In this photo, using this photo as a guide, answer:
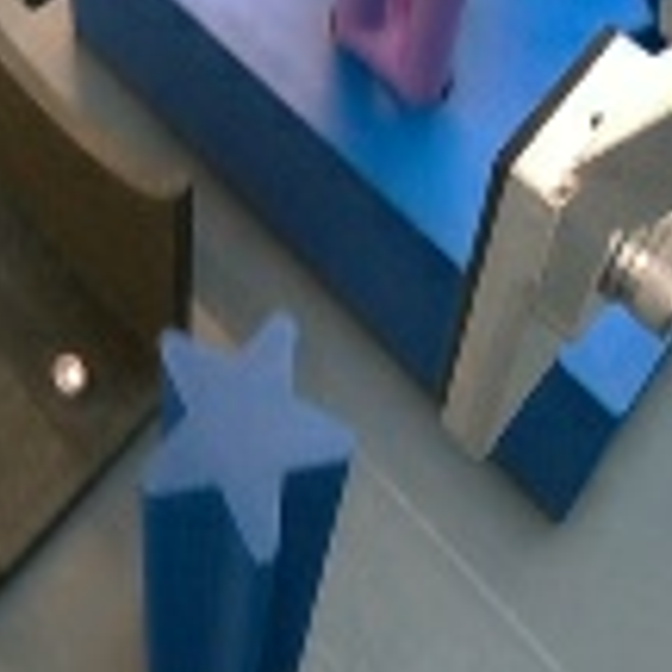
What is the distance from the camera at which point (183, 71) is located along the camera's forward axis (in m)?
0.334

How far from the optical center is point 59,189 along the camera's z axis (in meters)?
0.299

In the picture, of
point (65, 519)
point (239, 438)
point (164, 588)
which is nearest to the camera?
point (239, 438)

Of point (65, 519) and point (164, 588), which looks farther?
point (65, 519)

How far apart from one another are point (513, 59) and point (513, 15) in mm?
16

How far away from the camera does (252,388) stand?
0.200 meters

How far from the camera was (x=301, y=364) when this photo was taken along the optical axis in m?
0.323

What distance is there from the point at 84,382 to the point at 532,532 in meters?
0.143

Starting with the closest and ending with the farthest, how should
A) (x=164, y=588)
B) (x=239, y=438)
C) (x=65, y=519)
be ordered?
(x=239, y=438) < (x=164, y=588) < (x=65, y=519)

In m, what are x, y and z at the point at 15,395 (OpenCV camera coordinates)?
(-0.101, 0.014, 0.295)

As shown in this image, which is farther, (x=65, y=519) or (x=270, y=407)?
(x=65, y=519)

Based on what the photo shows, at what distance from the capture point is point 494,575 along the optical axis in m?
0.301

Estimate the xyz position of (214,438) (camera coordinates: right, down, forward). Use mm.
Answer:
(-25, 15, 193)

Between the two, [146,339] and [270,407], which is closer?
[270,407]

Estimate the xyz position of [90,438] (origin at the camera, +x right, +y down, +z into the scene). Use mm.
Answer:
(-76, 24, 292)

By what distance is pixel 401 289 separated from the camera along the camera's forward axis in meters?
0.309

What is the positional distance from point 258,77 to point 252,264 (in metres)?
0.052

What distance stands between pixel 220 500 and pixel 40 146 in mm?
142

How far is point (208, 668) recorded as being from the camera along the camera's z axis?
25.6 centimetres

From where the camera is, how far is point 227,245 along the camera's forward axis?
0.339m

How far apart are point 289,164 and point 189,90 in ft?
0.152

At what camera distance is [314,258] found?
1.096 feet
